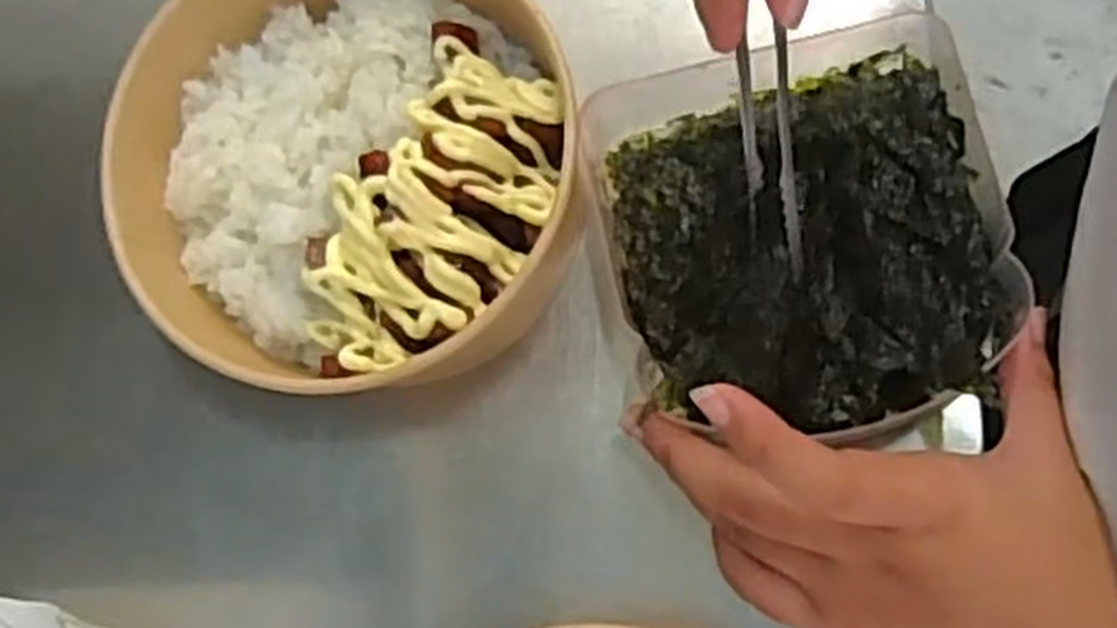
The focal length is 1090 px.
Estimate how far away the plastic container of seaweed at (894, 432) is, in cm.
34.3
